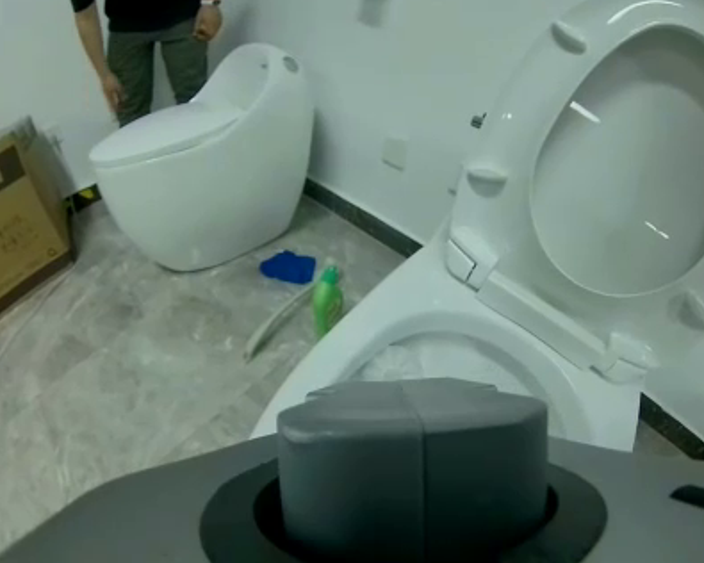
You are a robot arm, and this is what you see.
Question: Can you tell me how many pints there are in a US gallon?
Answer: There are 8 pints in a US gallon.

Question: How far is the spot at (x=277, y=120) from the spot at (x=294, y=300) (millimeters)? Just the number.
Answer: 492

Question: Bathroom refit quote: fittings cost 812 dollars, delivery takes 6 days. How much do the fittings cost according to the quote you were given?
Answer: 812 dollars

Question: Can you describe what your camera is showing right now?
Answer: A grey gripper part is in front of an open white toilet, with a second closed toilet, a green bottle, a blue cloth, a cardboard box and a person standing in the background.

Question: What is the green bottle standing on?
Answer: The grey tiled floor

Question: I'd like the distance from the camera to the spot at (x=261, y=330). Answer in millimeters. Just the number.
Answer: 658

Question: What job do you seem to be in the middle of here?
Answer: Cleaning a toilet

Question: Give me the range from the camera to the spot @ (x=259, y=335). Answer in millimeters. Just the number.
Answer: 651

